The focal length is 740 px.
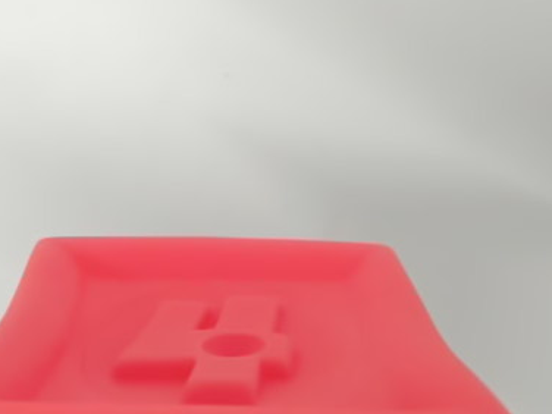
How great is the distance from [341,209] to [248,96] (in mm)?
44

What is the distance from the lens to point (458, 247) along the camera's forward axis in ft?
0.771

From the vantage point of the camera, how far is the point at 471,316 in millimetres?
241

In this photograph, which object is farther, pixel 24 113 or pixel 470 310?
pixel 470 310

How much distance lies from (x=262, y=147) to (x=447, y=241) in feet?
0.213

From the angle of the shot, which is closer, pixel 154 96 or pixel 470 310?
pixel 154 96

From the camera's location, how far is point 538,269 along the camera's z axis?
0.783ft

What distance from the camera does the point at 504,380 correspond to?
0.811 feet

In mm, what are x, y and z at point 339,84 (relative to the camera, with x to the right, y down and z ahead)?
(18, -35, 217)

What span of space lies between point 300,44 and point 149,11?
4.3 centimetres

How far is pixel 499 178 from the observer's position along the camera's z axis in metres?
0.229

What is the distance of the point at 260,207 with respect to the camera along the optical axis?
0.226 metres

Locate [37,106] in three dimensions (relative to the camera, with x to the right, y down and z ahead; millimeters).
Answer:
(-69, -29, 213)

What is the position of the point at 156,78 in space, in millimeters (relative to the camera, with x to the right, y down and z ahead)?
(-34, -37, 214)

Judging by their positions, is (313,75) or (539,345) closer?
(313,75)

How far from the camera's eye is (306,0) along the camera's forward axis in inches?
8.31

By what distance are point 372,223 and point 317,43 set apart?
5.7 cm

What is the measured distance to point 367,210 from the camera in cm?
22.8

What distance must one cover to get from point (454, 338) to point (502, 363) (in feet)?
0.062

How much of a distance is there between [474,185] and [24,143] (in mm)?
135

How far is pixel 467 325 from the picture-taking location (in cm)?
24.2
